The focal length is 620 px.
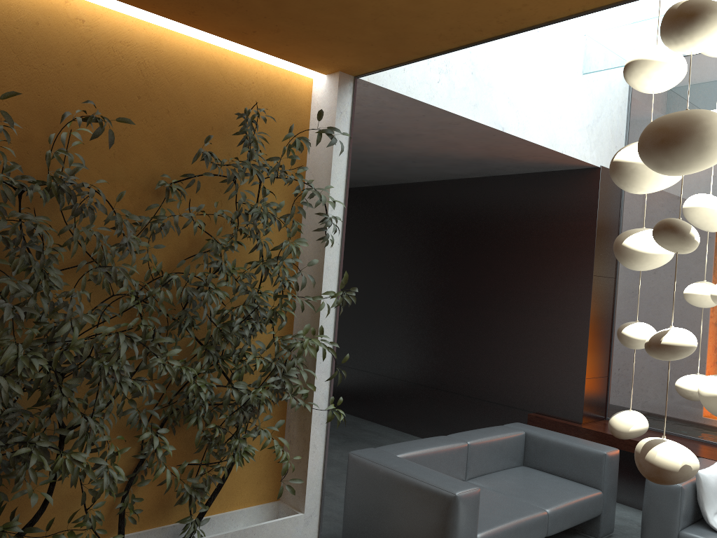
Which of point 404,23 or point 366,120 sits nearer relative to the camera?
point 404,23

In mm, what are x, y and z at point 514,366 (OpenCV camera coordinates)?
(1592, 994, 6317)

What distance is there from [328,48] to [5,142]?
1.63m

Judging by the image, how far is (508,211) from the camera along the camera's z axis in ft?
21.3

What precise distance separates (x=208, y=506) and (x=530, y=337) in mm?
3872

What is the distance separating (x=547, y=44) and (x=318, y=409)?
3.54 metres

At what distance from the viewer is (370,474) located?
3875 millimetres

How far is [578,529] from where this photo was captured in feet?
15.4

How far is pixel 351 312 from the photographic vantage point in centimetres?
823

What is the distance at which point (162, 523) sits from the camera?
10.8 feet

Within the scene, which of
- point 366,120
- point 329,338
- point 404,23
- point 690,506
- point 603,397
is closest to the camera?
point 404,23

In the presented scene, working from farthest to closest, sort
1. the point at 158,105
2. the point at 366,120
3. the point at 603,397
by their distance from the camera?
1. the point at 603,397
2. the point at 366,120
3. the point at 158,105

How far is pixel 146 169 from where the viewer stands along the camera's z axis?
10.4ft

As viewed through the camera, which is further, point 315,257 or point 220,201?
point 315,257

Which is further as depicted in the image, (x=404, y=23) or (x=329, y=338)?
(x=329, y=338)

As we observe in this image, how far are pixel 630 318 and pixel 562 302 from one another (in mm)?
665

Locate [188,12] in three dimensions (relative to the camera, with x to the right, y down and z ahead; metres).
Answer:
(-0.82, -1.23, 2.97)

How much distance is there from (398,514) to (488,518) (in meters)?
0.58

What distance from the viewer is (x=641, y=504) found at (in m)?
5.31

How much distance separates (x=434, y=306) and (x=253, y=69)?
4205 millimetres

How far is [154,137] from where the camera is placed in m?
3.18

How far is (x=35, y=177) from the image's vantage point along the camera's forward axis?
2.81m

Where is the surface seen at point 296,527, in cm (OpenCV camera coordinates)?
(-36, 149, 358)
